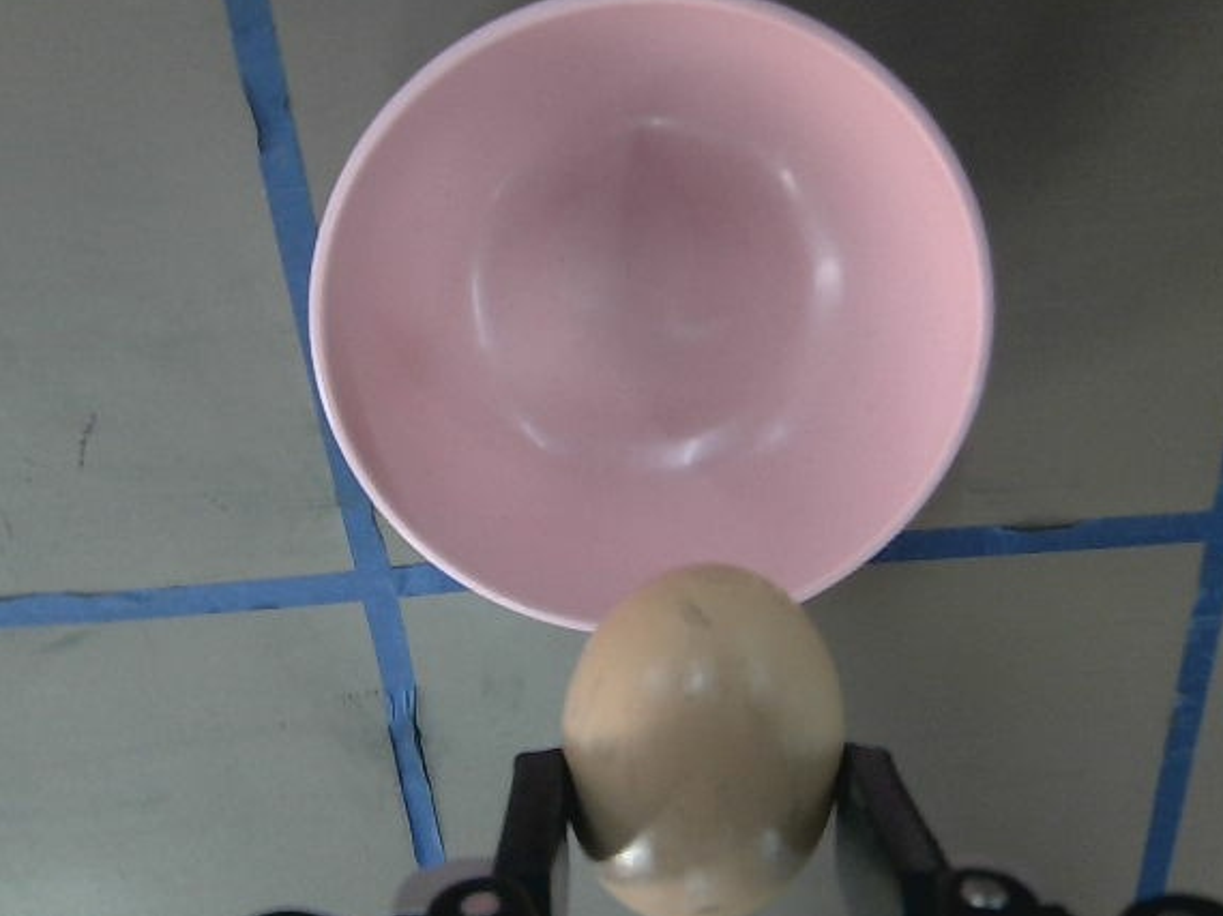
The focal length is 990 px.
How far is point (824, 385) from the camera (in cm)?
23.3
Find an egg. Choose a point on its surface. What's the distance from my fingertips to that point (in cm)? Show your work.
Where the fingertips would meet: pixel (698, 810), depth ≈ 16.0 cm
Egg: pixel (704, 708), depth ≈ 14.3 cm
Ahead = object depth - fingertip depth = 14.3 - 16.0 = -1.7 cm
Right of the fingertips ≈ 0.0 cm
Down from the fingertips ≈ -2.1 cm
Total distance = sqrt(ahead^2 + right^2 + down^2) = sqrt((-1.7)^2 + 0.0^2 + (-2.1)^2) = 2.7 cm
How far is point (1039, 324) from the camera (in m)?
0.250
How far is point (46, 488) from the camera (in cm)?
27.0
